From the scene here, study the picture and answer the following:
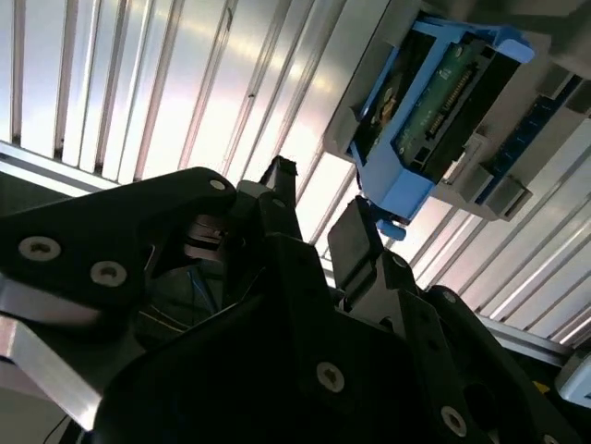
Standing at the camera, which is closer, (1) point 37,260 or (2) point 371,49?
(1) point 37,260

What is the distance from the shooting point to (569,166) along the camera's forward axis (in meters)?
0.361

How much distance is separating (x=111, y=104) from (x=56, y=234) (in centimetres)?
31.8

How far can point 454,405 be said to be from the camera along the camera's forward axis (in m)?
0.074

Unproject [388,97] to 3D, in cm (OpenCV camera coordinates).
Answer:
(7.0, -9.0, 26.9)

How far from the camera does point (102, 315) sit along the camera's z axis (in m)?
0.063

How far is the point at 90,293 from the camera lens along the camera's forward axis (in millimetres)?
63

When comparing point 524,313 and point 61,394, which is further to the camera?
point 524,313

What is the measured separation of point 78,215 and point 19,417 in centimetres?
141.1

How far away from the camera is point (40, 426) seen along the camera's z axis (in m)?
1.067

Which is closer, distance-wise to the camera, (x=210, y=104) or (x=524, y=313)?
(x=210, y=104)

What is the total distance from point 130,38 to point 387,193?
0.853 ft

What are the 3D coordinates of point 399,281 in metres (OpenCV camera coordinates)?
(0.034, 0.020, 0.117)

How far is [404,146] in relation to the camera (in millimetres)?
211

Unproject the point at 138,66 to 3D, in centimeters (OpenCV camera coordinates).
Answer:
(-13.7, -13.5, 32.1)

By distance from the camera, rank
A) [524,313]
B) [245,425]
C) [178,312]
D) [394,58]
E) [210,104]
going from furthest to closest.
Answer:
[178,312], [524,313], [210,104], [394,58], [245,425]

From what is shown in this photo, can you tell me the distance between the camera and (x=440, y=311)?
11.8 cm

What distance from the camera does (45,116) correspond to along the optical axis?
34.6cm

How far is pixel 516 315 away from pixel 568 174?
0.202 metres

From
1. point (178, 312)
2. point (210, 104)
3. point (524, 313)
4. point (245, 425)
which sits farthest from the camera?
point (178, 312)

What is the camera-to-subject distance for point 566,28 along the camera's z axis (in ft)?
0.592

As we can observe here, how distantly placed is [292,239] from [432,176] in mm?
131

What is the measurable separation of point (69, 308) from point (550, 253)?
19.27 inches
